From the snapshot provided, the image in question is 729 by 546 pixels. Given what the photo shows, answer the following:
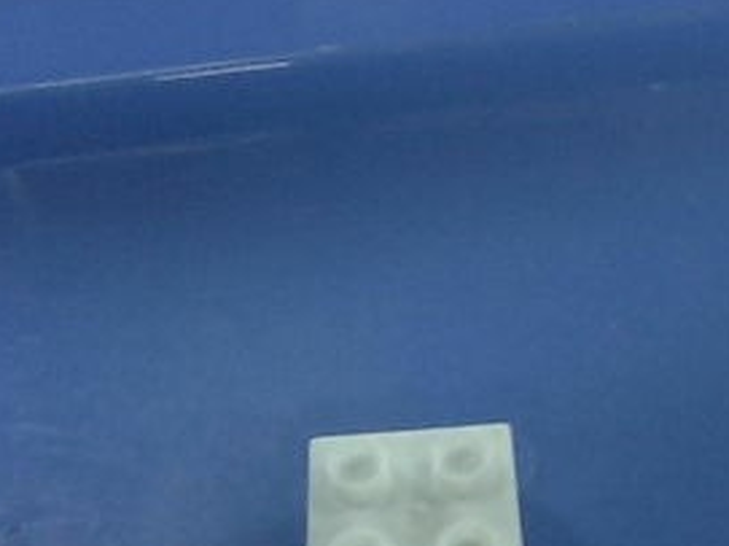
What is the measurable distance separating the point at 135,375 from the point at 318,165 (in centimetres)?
6.2

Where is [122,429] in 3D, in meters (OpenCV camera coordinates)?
(-0.043, 0.028, 0.229)

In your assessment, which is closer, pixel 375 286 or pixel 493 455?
pixel 493 455

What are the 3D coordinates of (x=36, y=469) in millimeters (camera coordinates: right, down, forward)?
(-58, 35, 225)

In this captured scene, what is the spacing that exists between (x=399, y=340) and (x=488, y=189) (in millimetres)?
43

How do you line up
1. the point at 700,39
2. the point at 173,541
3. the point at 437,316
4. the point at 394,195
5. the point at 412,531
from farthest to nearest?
the point at 700,39, the point at 394,195, the point at 437,316, the point at 173,541, the point at 412,531

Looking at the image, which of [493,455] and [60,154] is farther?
[60,154]

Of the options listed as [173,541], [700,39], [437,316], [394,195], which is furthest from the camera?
[700,39]

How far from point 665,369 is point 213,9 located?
13.3 cm

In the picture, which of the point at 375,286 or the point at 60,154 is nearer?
the point at 375,286

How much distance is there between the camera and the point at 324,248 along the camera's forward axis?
0.831ft

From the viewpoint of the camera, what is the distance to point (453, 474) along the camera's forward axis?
19.3 cm

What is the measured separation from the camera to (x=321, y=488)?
19.5 cm

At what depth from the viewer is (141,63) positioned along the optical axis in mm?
293

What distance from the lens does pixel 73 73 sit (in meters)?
0.293

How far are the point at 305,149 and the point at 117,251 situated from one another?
46mm

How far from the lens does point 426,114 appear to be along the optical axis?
0.277 m

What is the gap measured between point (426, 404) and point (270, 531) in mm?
36

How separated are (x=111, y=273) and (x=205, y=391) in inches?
1.48

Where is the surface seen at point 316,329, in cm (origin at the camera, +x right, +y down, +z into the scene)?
(-0.9, 1.1, 24.0)

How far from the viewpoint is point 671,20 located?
0.290 meters

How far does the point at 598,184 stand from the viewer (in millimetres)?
258

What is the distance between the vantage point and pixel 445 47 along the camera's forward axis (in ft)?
0.954
